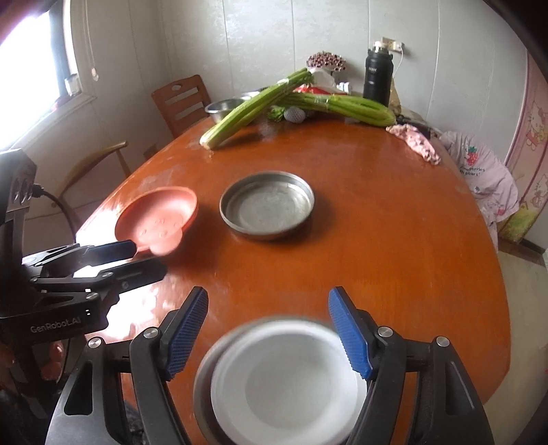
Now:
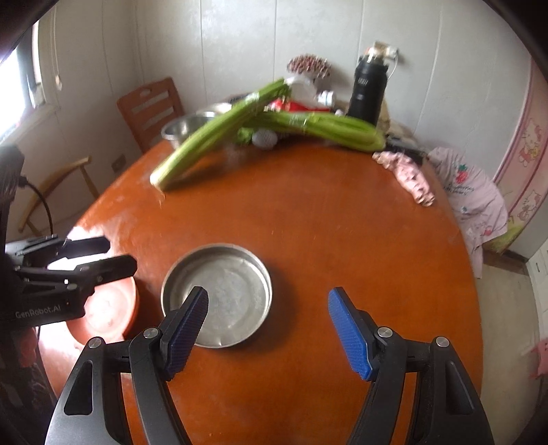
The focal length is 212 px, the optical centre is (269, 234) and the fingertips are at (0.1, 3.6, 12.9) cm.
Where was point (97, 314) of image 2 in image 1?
[149, 230]
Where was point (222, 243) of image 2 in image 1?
[270, 172]
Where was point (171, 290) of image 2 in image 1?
[226, 205]
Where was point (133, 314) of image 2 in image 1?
[192, 217]
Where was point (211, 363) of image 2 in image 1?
[261, 252]
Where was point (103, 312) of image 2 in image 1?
[157, 228]
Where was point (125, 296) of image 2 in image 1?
[182, 211]
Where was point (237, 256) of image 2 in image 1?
[282, 182]
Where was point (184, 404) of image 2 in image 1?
[232, 295]
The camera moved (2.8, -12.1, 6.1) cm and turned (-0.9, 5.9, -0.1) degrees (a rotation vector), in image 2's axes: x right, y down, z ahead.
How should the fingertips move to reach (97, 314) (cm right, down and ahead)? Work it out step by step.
Same point in image 1: (149, 230)
Lens distortion: too large to triangulate
Depth by eye ≈ 20.5 cm
Right of the camera ≈ -24.1 cm
Down from the camera ≈ 11.1 cm
From the fingertips = (right, down, depth) − fingertips = (-24.1, 11.1, 20.5) − (0.1, 3.6, 12.9) = (-24.2, 7.5, 7.6) cm
Between the fingers? no
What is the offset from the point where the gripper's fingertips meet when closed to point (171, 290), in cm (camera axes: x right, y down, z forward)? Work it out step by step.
Same point in image 1: (226, 205)
Lens distortion: too large to triangulate
Depth by eye ≈ 23.9 cm
Right of the camera ≈ -12.4 cm
Down from the camera ≈ 7.1 cm
From the fingertips = (right, down, depth) − fingertips = (-12.4, 7.1, 23.9) − (0.1, 3.6, 12.9) = (-12.5, 3.5, 11.0) cm
Between the fingers? no
